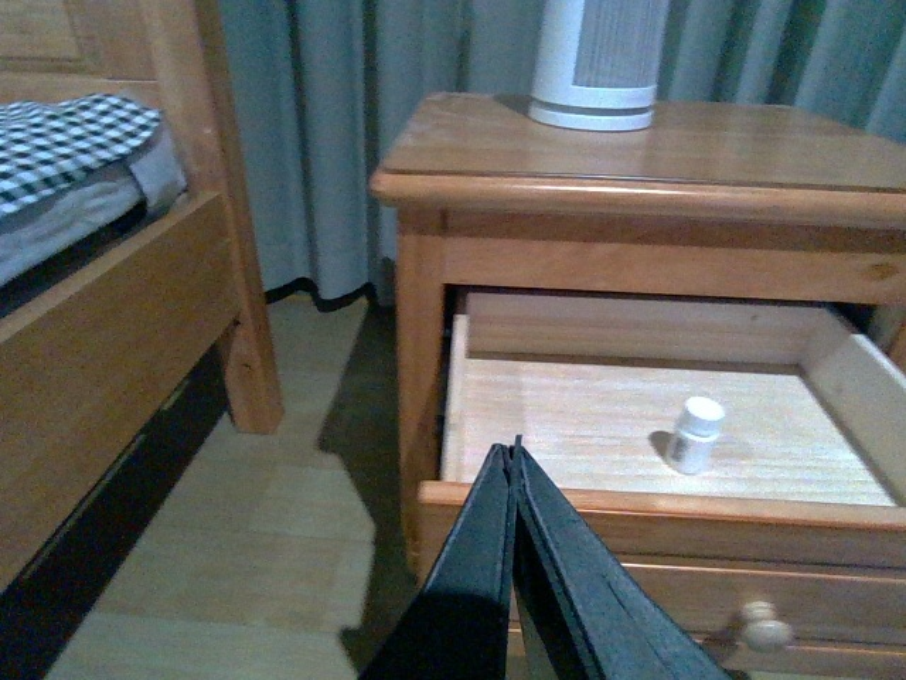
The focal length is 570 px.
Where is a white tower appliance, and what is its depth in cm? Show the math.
Position in the image: (599, 48)
Edges: (538, 52), (658, 69)
Span in pixels = sqrt((658 - 538)^2 + (69 - 52)^2) = 121 px
Physical span ≈ 11.8 cm
Depth = focal length * physical span / span in pixels = 570 * 11.8 / 121 = 55.6 cm
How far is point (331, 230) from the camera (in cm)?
106.5
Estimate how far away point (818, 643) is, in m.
0.335
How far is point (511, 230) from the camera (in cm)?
43.5
